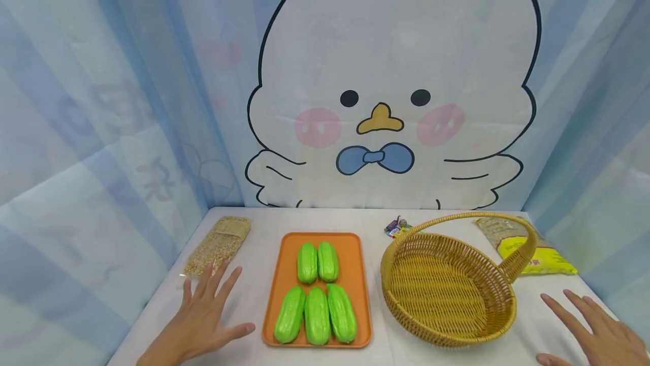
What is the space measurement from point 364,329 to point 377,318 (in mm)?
41

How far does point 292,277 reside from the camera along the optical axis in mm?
593

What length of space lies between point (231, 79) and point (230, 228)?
42.3 centimetres

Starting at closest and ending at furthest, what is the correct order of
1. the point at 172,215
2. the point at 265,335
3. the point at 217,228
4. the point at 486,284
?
1. the point at 265,335
2. the point at 486,284
3. the point at 172,215
4. the point at 217,228

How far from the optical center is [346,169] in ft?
2.296

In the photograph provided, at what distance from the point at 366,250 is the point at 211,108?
555 mm

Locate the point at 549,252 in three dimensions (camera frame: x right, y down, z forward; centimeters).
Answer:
(53.6, 17.7, 58.2)

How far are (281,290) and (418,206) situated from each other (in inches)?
19.54

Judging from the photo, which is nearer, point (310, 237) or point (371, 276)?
point (371, 276)

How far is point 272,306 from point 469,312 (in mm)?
413

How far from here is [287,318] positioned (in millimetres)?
477

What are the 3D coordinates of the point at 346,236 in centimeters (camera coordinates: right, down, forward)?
(6.6, 15.9, 68.3)

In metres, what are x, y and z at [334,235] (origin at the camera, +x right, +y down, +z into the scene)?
(0.032, 0.157, 0.689)

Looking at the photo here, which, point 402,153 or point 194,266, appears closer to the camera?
point 194,266

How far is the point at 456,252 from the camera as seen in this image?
598mm

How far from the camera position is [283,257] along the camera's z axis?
2.086ft

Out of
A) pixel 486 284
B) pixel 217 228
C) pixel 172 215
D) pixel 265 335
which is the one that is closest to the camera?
pixel 265 335

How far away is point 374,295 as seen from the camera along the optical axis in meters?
0.553

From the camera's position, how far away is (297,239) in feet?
2.245

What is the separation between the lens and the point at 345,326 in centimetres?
45.8

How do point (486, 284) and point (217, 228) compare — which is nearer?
point (486, 284)

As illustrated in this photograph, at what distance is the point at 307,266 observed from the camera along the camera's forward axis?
571 millimetres

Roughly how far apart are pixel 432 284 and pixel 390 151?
14.95 inches
